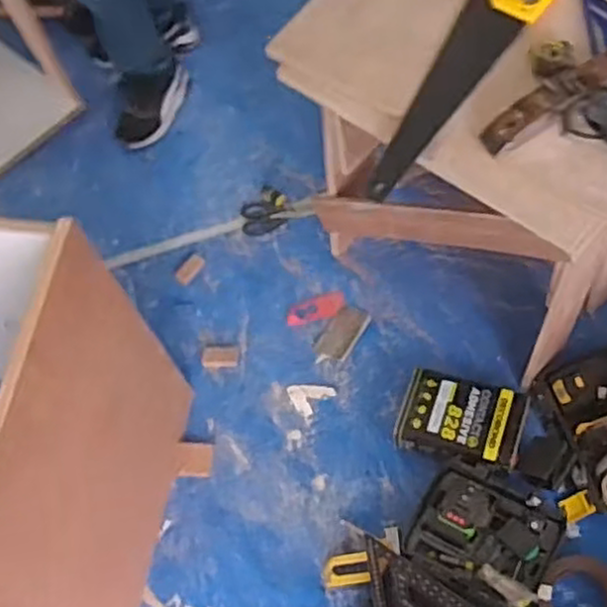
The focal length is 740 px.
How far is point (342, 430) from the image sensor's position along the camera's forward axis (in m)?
1.535

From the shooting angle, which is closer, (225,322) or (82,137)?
(225,322)

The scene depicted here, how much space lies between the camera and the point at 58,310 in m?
1.130

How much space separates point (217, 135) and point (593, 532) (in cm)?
127.2

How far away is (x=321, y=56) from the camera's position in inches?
51.94

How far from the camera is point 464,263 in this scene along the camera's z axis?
173.8 cm

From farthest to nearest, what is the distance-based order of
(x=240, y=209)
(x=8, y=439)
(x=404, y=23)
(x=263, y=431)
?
(x=240, y=209) > (x=263, y=431) > (x=404, y=23) > (x=8, y=439)

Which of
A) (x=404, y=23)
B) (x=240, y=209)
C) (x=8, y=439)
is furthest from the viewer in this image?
(x=240, y=209)

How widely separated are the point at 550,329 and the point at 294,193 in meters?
0.773

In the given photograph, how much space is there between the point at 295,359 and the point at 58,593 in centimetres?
69.7

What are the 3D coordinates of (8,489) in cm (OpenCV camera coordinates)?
(-37.9, 25.0, 101.2)

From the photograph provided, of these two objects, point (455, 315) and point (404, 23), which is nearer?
point (404, 23)

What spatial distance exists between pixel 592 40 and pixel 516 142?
0.250 m

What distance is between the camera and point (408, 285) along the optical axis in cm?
171.3

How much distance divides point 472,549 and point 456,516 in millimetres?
78

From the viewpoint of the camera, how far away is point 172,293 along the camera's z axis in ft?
5.810

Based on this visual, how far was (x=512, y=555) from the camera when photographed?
1.285 m

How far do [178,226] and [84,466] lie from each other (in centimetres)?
78.3

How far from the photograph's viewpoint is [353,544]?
1.411 m

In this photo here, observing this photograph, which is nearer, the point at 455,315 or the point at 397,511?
the point at 397,511

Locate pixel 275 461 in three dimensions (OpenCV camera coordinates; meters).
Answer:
(-0.054, 0.331, 1.520)

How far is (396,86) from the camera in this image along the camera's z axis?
1290mm

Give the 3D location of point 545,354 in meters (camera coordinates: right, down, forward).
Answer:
(0.487, 0.100, 1.432)
